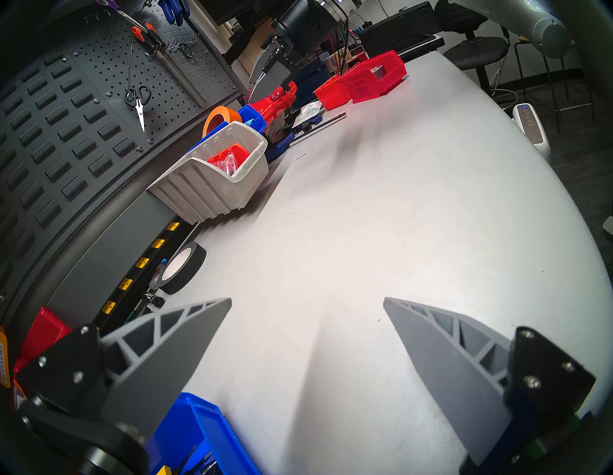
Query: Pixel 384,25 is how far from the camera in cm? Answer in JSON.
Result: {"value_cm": 77.2}
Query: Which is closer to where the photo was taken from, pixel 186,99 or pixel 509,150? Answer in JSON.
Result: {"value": "pixel 509,150"}
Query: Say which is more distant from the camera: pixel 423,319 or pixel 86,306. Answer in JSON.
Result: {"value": "pixel 86,306"}
